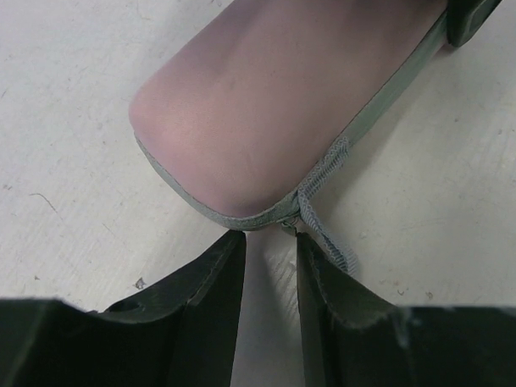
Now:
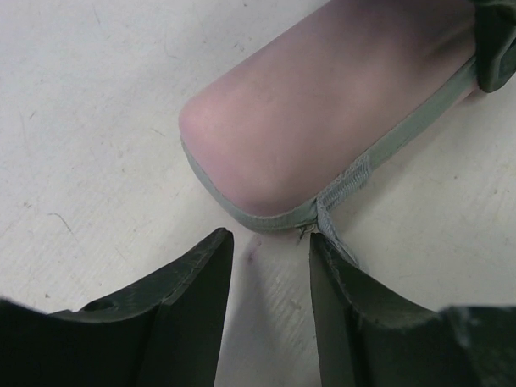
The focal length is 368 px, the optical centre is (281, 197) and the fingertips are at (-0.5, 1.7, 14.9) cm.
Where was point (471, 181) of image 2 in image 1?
[473, 123]
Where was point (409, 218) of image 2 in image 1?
[409, 167]
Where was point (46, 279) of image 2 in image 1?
[34, 261]
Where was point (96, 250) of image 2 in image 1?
[82, 227]
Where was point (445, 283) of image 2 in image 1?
[450, 231]
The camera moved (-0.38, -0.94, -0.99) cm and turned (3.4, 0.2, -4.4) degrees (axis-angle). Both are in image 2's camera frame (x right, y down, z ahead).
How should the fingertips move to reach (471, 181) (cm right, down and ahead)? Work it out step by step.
In image 1: (473, 123)
Lens distortion: small
With the camera's turn undone = (473, 123) rotated by (-3.4, -0.2, 4.4) degrees = (474, 160)
Shift in y = 160 - 181 = -21 px
Pixels from centre = 160 - 197 = -37 px
Depth = (focal length * move down - pixels from centre * move ahead) / shift = (368 * (-0.94) - (-37) * (-0.99)) / (-21) = (-345.92 - 36.63) / (-21) = -382.55 / (-21) = 18.2 cm
Right of the camera = (x - centre x) * depth / focal length = (471 - 281) * 18.2 / 368 = 9.4 cm
Down from the camera = (y - centre y) * depth / focal length = (181 - 197) * 18.2 / 368 = -0.8 cm
Offset = (right, down, depth) - fingertips = (9.4, -0.8, 18.2) - (-0.5, 1.7, 14.9) = (9.9, -2.5, 3.3) cm
Between the fingers? no
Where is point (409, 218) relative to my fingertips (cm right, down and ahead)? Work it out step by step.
In image 1: (409, 167)
Lens distortion: small
With the camera's turn undone = (409, 167) rotated by (-3.4, -0.2, 4.4) degrees = (408, 199)
Shift in y = 199 - 218 = -19 px
Pixels from centre = 199 - 197 = 2 px
Depth = (focal length * move down - pixels from centre * move ahead) / shift = (368 * (-0.94) - 2 * (-0.99)) / (-19) = (-345.92 - (-1.98)) / (-19) = -343.94 / (-19) = 18.1 cm
Right of the camera = (x - centre x) * depth / focal length = (409 - 281) * 18.1 / 368 = 6.3 cm
Down from the camera = (y - centre y) * depth / focal length = (218 - 197) * 18.1 / 368 = 1.0 cm
Offset = (right, down, depth) - fingertips = (6.3, 1.0, 18.1) - (-0.5, 1.7, 14.9) = (6.8, -0.7, 3.2) cm
Between the fingers? no
